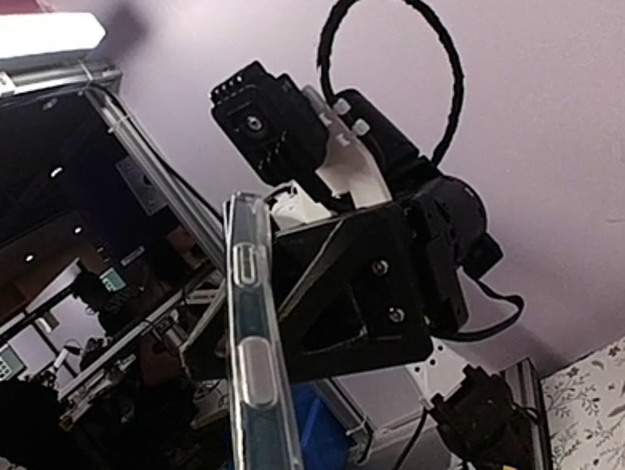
Looking through the camera, the spot at pixel 477,91 is about 66.7 cm away.
The spot at pixel 71,232 appears at a camera distance of 489.0 cm.
The range from the camera to the spot at pixel 326,293 is 19.8 cm.
The depth of the spot at pixel 574,427 is 57.4 cm.
Of the spot at pixel 40,314 and the spot at pixel 176,90, the lower depth value goes to the spot at pixel 176,90.
The estimated depth of the spot at pixel 537,173 from the camera is 68.1 cm.
Going straight from the spot at pixel 537,173 to the spot at pixel 326,293 covers 57.5 cm.
Between the spot at pixel 574,427 and the spot at pixel 40,314, the distance is 384.4 cm.
